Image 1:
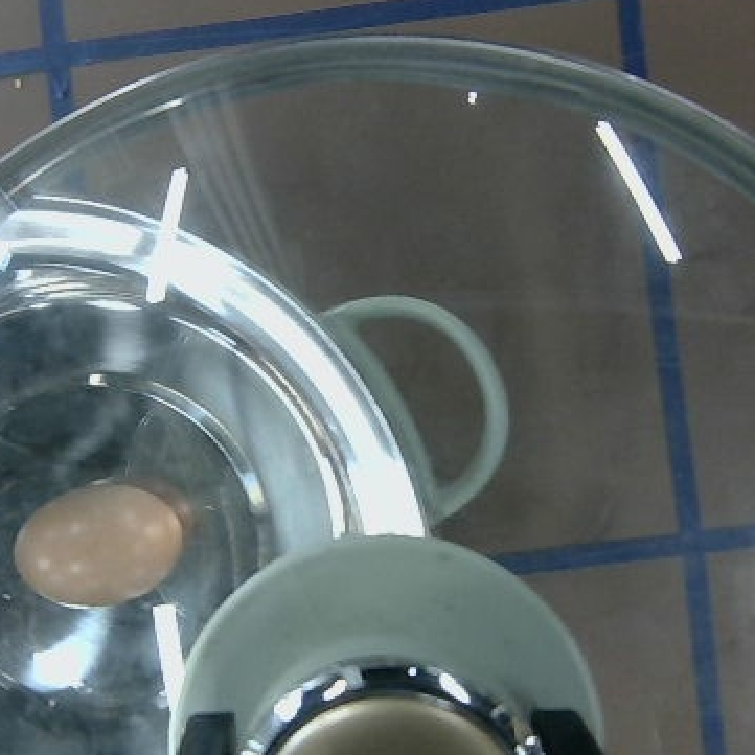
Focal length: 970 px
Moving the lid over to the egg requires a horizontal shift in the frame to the left.
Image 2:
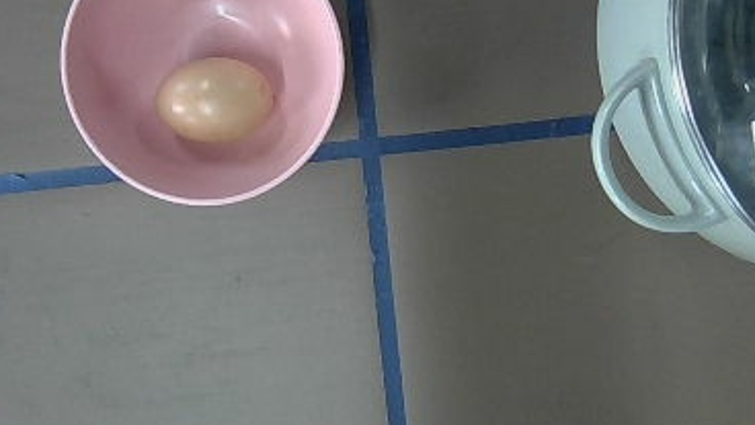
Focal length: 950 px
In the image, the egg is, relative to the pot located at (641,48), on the left.
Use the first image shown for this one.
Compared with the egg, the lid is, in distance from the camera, farther.
